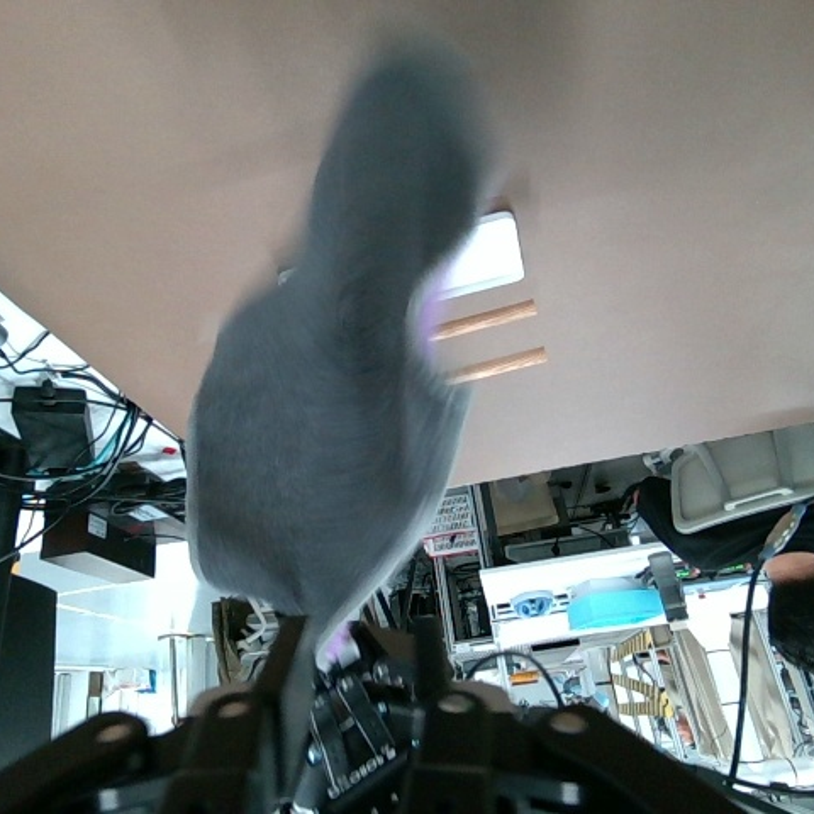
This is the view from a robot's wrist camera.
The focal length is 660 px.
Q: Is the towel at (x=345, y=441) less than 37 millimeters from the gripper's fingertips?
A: No.
